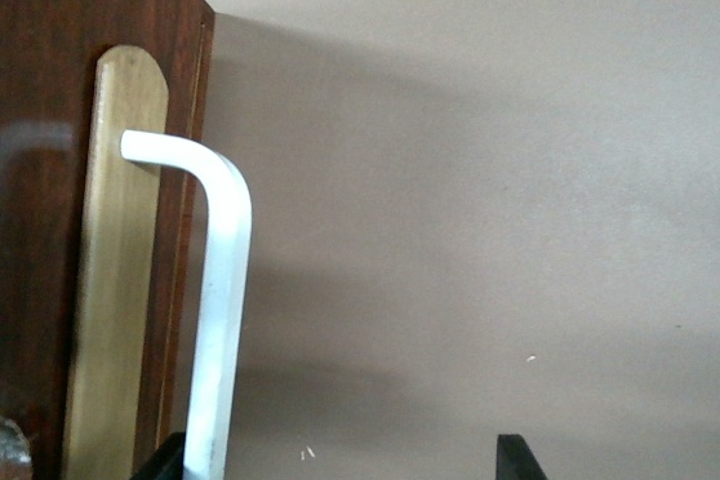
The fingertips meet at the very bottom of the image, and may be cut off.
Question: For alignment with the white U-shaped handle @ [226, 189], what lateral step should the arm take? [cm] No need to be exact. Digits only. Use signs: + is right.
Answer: -3

